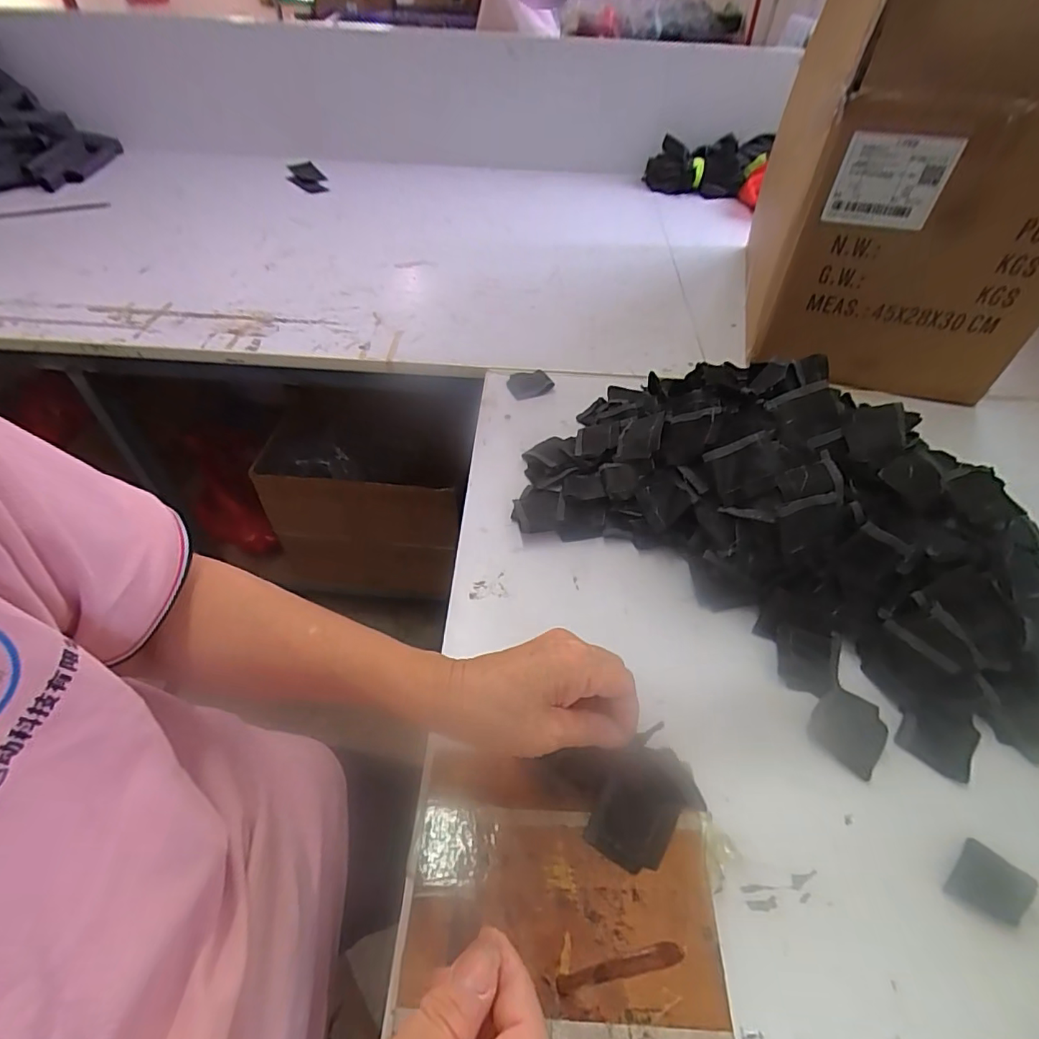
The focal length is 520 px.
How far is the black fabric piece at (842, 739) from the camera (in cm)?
38.6
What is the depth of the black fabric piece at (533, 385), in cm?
68.7
